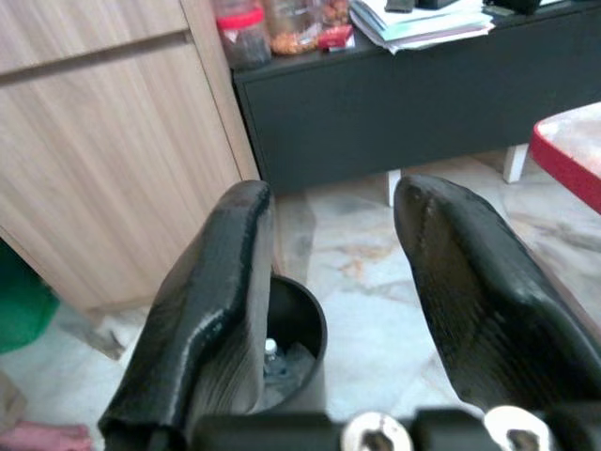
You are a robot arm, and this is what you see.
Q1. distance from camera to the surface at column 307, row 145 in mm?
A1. 974 mm

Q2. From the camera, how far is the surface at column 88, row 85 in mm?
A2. 664 mm

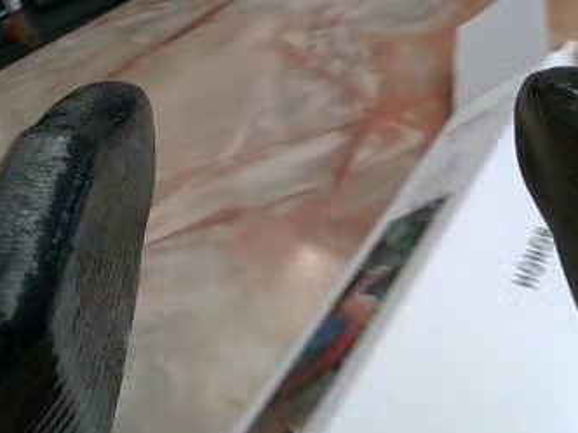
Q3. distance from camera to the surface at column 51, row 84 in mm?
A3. 558 mm

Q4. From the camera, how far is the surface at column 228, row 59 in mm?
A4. 499 mm

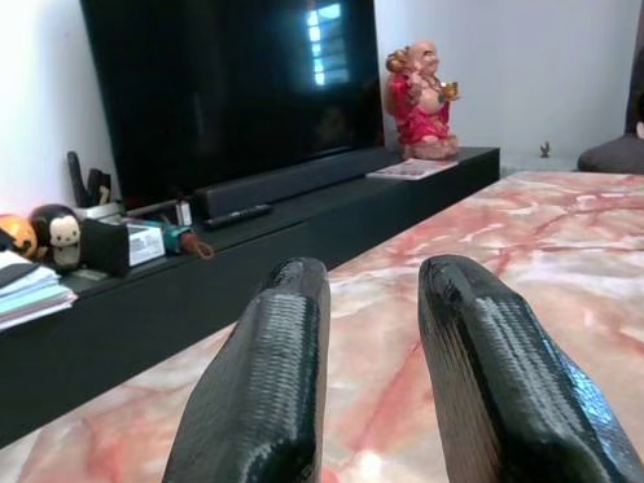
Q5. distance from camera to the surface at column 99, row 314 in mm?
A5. 997 mm

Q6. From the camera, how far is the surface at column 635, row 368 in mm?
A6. 314 mm

